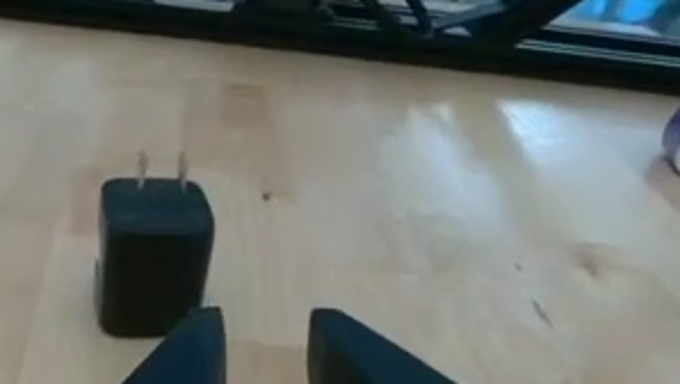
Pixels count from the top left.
Prompt: What's the as-the-crow-flies distance from the small black charger block seen at [156, 252] to the spot at [489, 186]? I need it in mm.
Response: 202

Prompt: Is the small black charger block seen at [156, 252] in front of the spot at [489, 186], as seen from the camera? Write 1 for yes and 0 for no.
Response: 1

Prompt: From where the camera stands, is the spot at [350, 220] or the spot at [1, 277] closer?
Response: spot at [1, 277]

